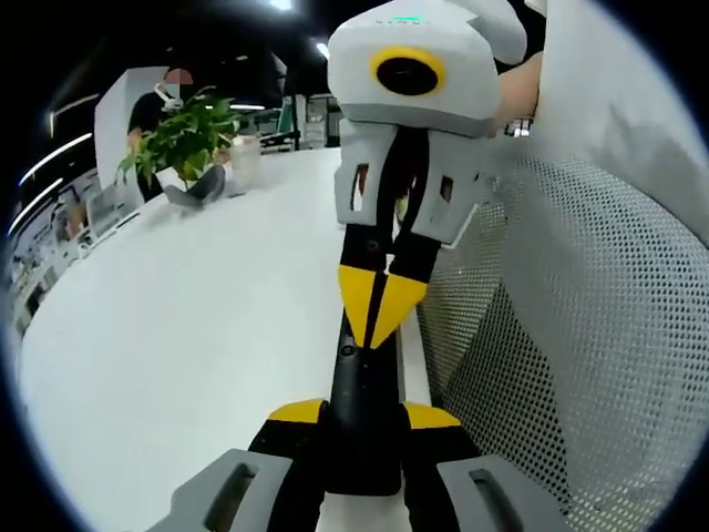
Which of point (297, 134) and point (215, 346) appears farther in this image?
point (297, 134)

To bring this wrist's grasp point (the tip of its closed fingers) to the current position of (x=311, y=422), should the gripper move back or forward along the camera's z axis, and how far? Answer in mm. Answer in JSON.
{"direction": "back", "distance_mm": 43}

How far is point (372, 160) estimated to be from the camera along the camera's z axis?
105 millimetres

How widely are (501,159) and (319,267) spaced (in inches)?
8.53

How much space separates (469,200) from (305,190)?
453 millimetres

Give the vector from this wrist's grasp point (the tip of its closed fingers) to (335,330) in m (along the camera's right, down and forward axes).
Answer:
(-0.022, -0.018, 0.049)

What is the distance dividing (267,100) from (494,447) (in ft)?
23.629

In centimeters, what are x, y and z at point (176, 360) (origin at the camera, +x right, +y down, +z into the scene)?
(-15.5, 5.9, 13.6)

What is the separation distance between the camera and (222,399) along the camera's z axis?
12.0 cm

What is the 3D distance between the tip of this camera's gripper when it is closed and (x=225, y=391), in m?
0.095

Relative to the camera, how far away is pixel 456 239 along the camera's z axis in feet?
0.354

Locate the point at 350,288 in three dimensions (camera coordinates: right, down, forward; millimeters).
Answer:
(-9, 1, 119)

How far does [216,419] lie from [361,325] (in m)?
0.113

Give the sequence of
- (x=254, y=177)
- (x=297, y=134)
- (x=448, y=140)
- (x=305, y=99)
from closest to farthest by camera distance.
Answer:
1. (x=448, y=140)
2. (x=254, y=177)
3. (x=297, y=134)
4. (x=305, y=99)

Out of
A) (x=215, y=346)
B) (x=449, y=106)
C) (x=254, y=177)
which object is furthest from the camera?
(x=254, y=177)

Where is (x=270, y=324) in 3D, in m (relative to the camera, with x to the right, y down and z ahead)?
(-0.077, 0.029, 0.176)

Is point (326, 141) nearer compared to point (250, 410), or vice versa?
point (250, 410)

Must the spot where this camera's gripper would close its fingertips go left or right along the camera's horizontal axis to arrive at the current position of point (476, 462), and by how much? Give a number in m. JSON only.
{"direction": "right", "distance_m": 0.037}

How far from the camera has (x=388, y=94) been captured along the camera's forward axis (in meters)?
0.073

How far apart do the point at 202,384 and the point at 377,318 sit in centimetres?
13.3

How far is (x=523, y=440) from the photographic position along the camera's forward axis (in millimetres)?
98

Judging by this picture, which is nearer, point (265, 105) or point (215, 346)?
point (215, 346)

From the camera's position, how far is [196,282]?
0.216m

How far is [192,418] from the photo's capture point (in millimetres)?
104

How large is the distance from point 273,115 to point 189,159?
22.397 ft

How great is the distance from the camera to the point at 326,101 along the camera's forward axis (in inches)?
191.43

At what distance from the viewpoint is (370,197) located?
0.359 feet
